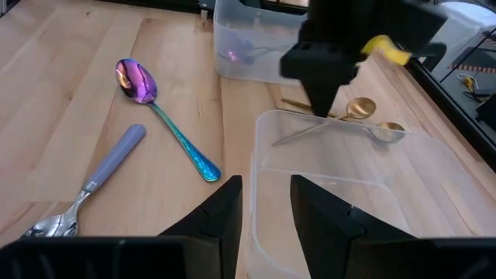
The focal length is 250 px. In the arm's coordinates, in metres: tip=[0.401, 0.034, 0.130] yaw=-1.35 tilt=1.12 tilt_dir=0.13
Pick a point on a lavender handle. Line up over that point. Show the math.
Lavender handle: pixel (118, 157)
Where the gripper would land: (229, 274)
Gap right in the picture ~ -0.120 m
Gap up in the picture ~ 0.101 m
Picture right, in the arm's axes = (cos(yaw), sin(yaw)) = (cos(-1.35), sin(-1.35)) = (0.219, -0.976)
Picture up, in the arm's axes = (-sin(yaw), cos(yaw)) = (0.976, 0.219)
Move = gap right * picture right + gap up * picture up = -0.120 * (0.219, -0.976) + 0.101 * (0.976, 0.219) = (0.072, 0.139) m
Goal = tip + move = (0.401, 0.034) + (0.072, 0.139) = (0.473, 0.173) m
Distance to move = sqrt(0.072**2 + 0.139**2) = 0.157 m
Already lined up (within 0.02 m)? 0.157 >= 0.02, so no
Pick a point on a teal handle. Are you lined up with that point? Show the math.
Teal handle: pixel (159, 116)
Where the gripper would land: (229, 274)
Gap right in the picture ~ -0.096 m
Gap up in the picture ~ 0.172 m
Picture right, in the arm's axes = (cos(yaw), sin(yaw)) = (cos(-1.35), sin(-1.35)) = (0.219, -0.976)
Picture up, in the arm's axes = (-sin(yaw), cos(yaw)) = (0.976, 0.219)
Move = gap right * picture right + gap up * picture up = -0.096 * (0.219, -0.976) + 0.172 * (0.976, 0.219) = (0.147, 0.131) m
Goal = tip + move = (0.401, 0.034) + (0.147, 0.131) = (0.548, 0.165) m
Distance to move = sqrt(0.147**2 + 0.131**2) = 0.197 m
Lined up (within 0.02 m)? 0.197 >= 0.02, so no
